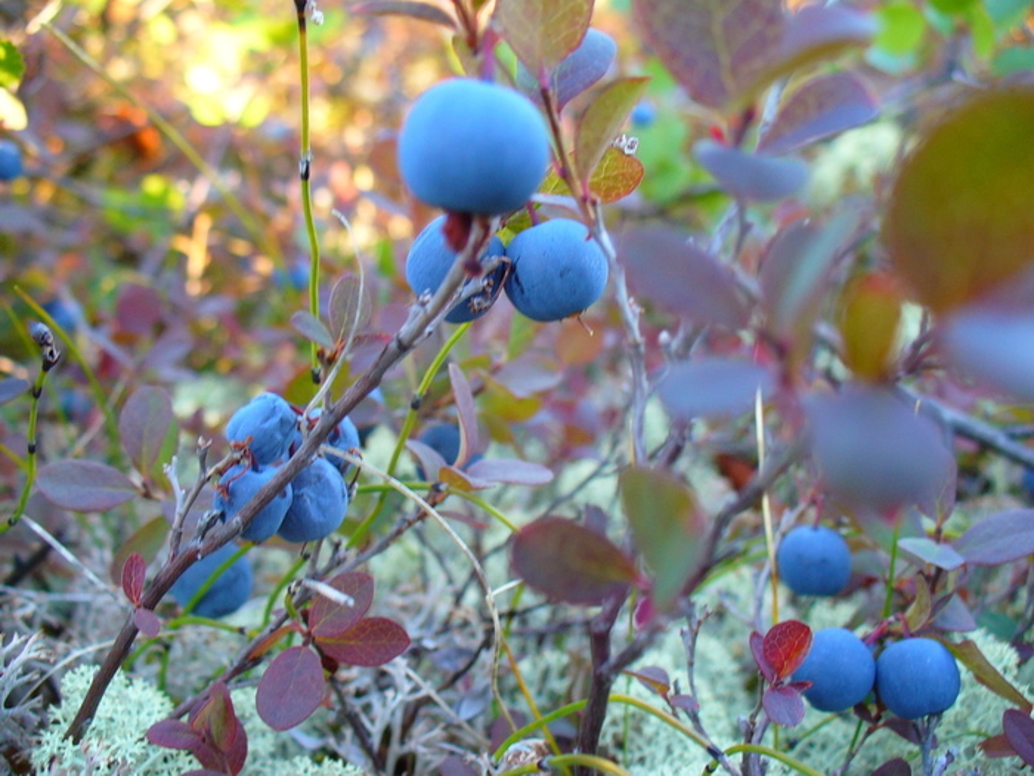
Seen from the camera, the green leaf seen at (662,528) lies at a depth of 8.0cm.
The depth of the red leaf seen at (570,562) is 8.9cm.
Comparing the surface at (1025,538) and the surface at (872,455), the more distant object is the surface at (1025,538).
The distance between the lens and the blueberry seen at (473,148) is 8.1cm.
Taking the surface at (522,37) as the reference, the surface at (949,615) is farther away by 4.0cm.
